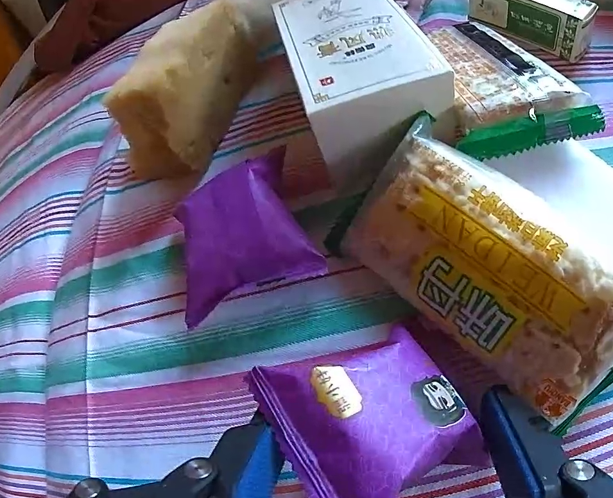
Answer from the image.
**The big rice cracker pack seen at (511, 269) or the yellow sponge block seen at (184, 89): which one is farther away from the camera?**
The yellow sponge block

**I want the one farther from the camera, the white box seen at (364, 63) or the green box seen at (531, 9).**
The green box

**Depth order question: does point (73, 441) come after point (94, 63) going away from the camera? (yes/no)**
No

**Guess how far point (314, 295) is from the lens. Give it in cm.**
15.3cm

**How far apart, point to point, are the white box seen at (364, 63) and the big rice cracker pack seen at (511, 269) (cm)?**
9.2cm

**What's the range from the camera to point (147, 350) (cm)?**
16.7cm

**What's the spatial distance between the yellow sponge block seen at (184, 89) and point (94, 63) (cm)?**
26.9cm

